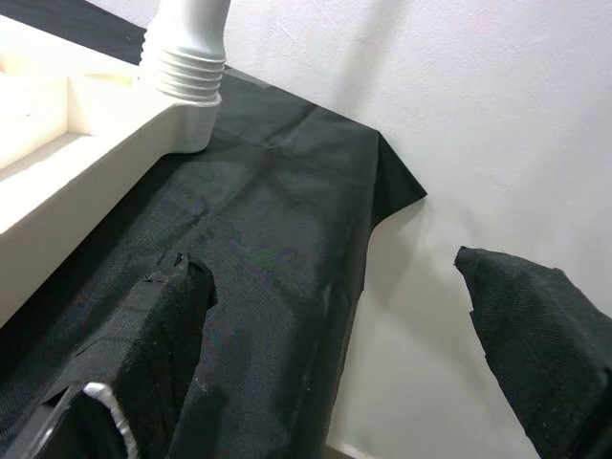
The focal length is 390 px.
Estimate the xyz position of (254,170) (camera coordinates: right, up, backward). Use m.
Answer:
(-0.041, 0.046, -0.307)

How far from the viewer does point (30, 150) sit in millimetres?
199

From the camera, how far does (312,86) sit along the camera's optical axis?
52.3cm

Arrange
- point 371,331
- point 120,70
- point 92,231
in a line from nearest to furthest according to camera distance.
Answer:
point 92,231 → point 120,70 → point 371,331

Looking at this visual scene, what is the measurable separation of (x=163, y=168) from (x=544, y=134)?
456 mm

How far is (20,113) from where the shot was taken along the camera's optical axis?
8.00 inches

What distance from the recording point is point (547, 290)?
0.250 ft

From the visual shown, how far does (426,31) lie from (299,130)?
205 mm

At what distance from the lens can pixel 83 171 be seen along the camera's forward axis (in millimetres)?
151

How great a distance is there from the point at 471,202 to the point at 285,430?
0.474m

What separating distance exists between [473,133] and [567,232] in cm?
19.1

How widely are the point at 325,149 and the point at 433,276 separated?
0.993ft

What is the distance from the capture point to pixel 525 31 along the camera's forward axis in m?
0.445

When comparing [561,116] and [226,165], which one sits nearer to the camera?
[226,165]

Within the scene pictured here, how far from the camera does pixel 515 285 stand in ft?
0.271

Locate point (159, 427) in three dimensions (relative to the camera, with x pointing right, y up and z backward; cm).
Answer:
(-2.7, -3.7, -7.2)

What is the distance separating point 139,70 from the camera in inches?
10.07

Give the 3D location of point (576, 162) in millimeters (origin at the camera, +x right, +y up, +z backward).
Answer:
(338, 85, -489)

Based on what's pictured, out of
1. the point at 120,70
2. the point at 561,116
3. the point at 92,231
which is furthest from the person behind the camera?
the point at 561,116

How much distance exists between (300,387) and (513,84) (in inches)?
18.35

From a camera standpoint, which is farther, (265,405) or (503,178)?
(503,178)

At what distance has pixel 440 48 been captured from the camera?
18.58 inches

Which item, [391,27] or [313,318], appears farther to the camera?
[391,27]
